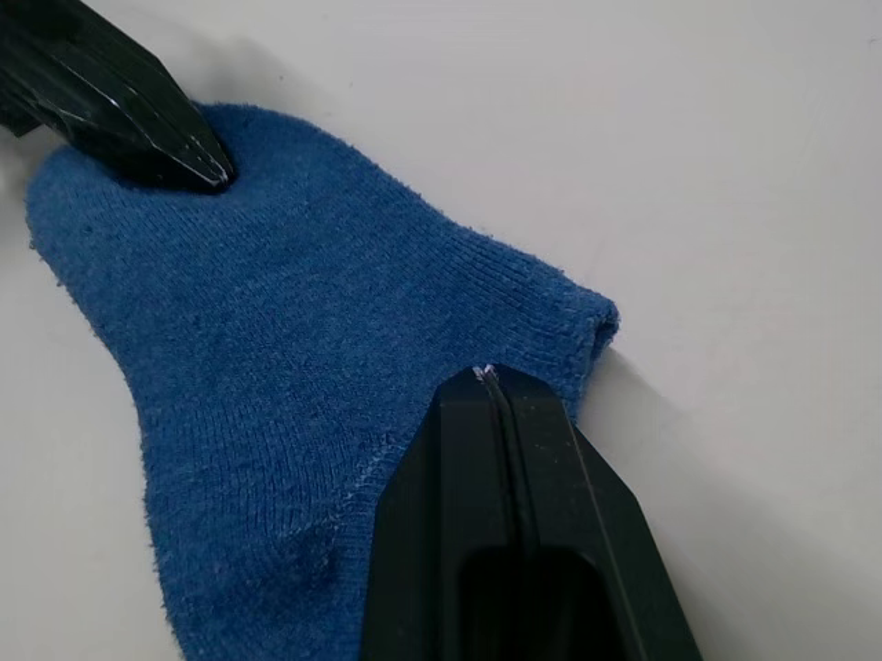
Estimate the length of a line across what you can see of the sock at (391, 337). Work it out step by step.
Actual span ≈ 8.7 cm
Edge pixels: (141, 428), (562, 276)
Span in the image = √((562 - 141)² + (428 - 276)²) = 448 px
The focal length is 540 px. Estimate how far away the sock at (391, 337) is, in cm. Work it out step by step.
Distance from the camera = focal length · actual span / span in the image = 540 · 8.7 / 448 = 10.5 cm
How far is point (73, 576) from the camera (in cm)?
9.3
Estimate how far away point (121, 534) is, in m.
0.095
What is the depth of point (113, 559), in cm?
9.2
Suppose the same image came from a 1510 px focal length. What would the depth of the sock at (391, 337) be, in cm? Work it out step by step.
Distance from the camera = focal length · actual span / span in the image = 1510 · 8.7 / 448 = 29.3 cm
